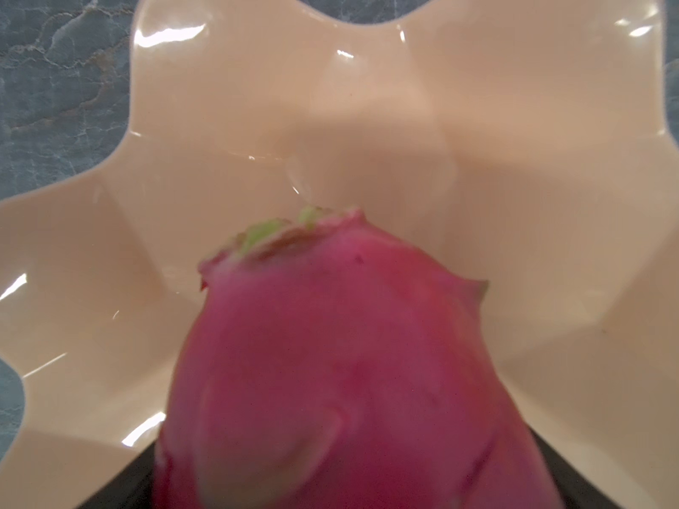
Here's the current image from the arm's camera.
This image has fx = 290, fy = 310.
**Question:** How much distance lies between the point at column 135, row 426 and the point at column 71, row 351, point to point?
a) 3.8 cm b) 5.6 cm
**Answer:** a)

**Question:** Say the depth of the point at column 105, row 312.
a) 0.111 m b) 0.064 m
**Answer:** a)

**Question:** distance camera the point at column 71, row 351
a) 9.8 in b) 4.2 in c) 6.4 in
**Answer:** b)

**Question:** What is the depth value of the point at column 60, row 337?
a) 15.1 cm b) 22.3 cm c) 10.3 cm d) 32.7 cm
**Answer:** c)

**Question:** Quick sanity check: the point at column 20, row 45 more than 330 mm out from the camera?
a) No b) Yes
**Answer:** a)

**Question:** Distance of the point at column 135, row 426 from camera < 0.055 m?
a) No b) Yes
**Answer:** a)

